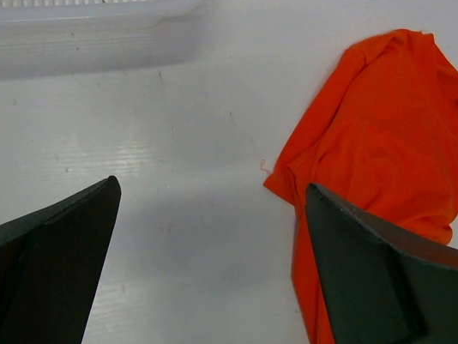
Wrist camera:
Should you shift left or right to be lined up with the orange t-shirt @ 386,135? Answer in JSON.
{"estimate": "right"}
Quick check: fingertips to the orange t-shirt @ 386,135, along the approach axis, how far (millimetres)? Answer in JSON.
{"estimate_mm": 178}
